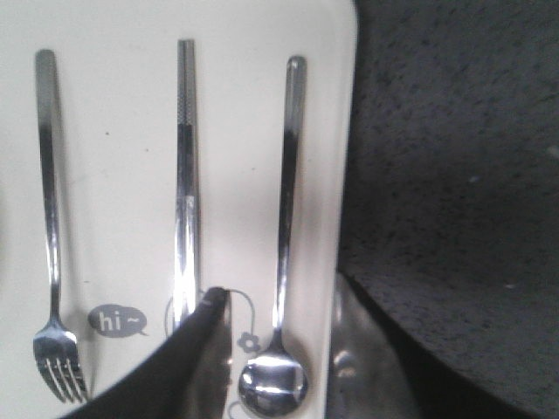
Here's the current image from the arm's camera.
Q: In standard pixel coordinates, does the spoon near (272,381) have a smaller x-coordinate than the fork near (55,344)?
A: no
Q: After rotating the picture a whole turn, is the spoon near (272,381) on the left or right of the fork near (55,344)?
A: right
